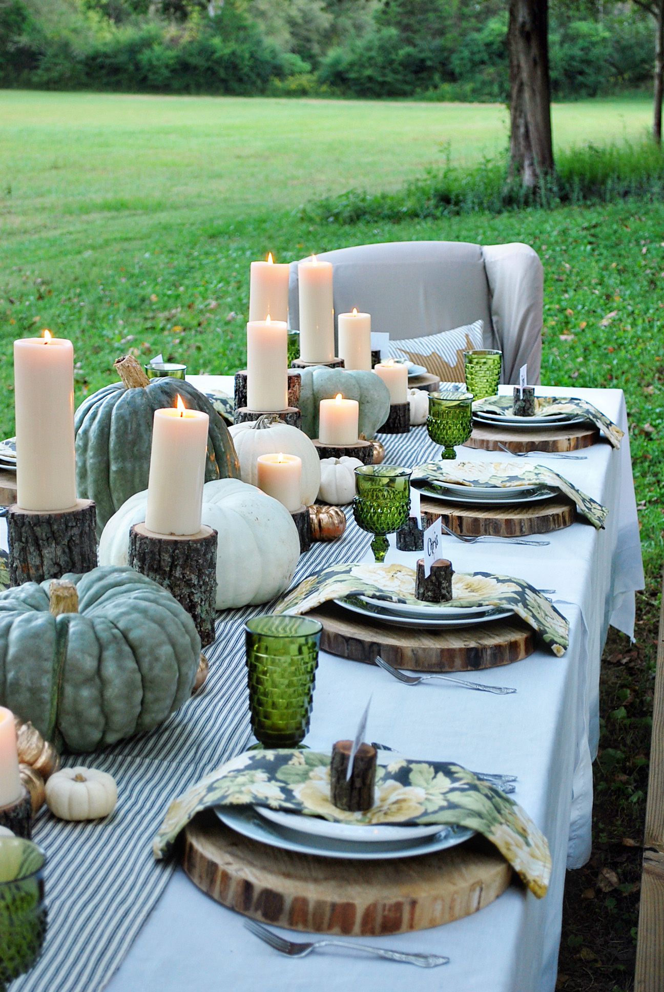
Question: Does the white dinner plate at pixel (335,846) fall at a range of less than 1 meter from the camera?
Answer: Nope

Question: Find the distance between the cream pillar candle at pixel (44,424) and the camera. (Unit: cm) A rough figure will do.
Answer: Approx. 210 centimeters

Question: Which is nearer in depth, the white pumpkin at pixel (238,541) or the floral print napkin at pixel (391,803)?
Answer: The floral print napkin

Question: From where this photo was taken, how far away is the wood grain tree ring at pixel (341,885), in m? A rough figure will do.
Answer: Approx. 1.52 meters

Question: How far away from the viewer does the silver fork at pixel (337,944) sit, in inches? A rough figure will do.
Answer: Approx. 59 inches

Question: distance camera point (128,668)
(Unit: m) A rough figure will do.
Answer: Approx. 1.84 meters

